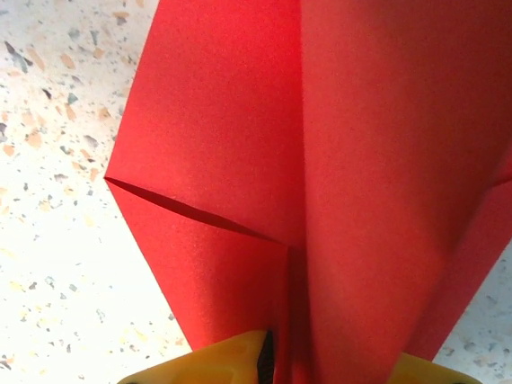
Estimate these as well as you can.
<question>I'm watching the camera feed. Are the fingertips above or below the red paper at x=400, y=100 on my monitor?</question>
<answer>below</answer>
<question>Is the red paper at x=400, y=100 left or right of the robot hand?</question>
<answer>right</answer>
